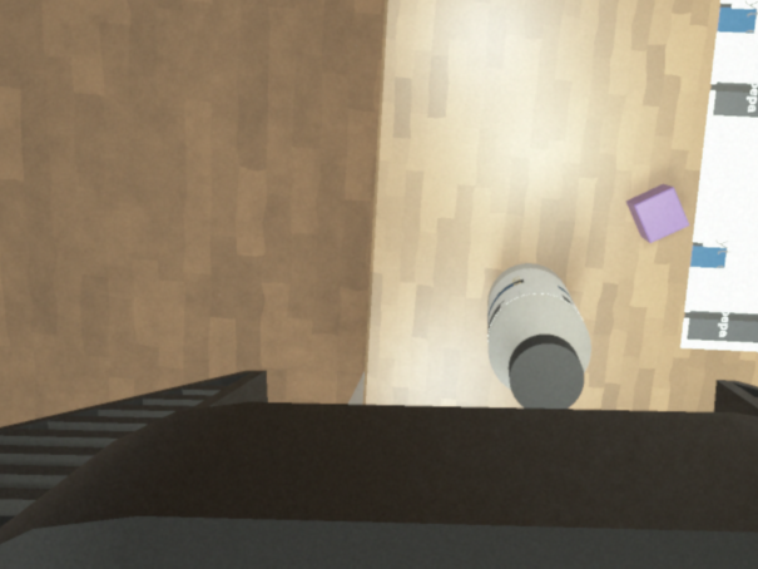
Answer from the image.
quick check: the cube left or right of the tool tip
Right
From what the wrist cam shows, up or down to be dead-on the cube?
Up
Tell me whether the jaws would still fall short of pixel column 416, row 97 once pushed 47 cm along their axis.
No
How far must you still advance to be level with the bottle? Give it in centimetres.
14.1 cm
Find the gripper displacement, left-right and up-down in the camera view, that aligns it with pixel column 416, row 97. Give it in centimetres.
Left by 4.1 cm and up by 7.5 cm
